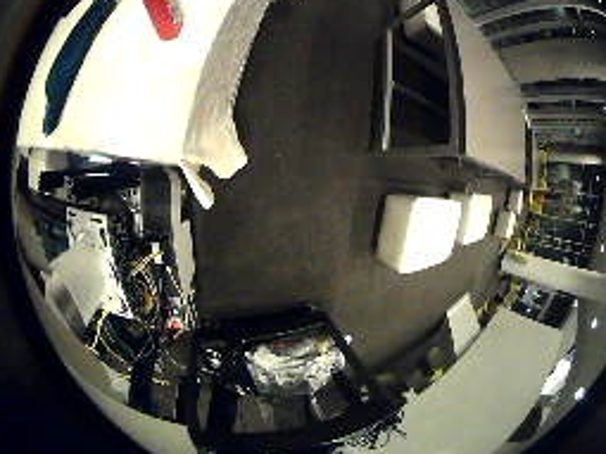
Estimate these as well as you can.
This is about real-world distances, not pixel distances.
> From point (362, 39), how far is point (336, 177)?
1.079 metres
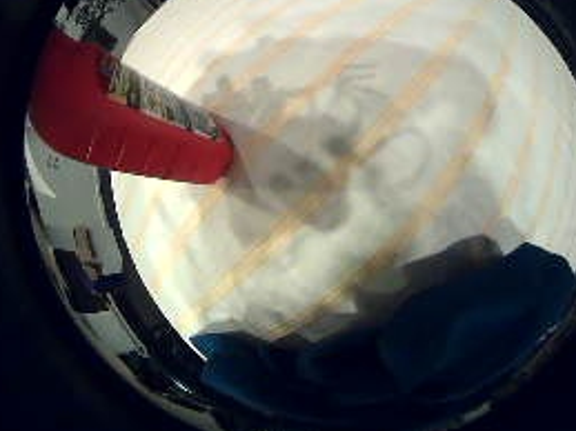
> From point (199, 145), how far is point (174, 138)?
0.021 metres
